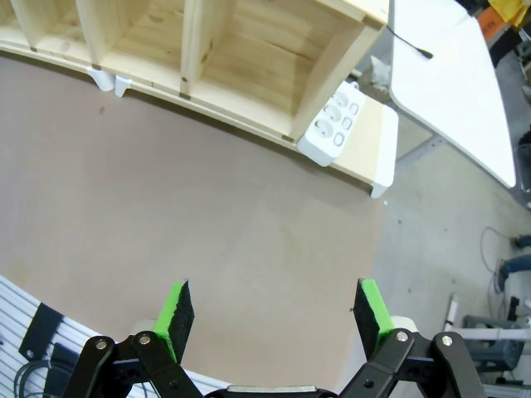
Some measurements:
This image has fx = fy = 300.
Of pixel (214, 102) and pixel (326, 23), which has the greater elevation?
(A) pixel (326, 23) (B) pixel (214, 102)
(A)
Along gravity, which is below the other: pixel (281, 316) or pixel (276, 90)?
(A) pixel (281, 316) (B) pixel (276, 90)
(A)
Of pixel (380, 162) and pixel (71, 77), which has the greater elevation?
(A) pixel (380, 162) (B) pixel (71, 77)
(A)
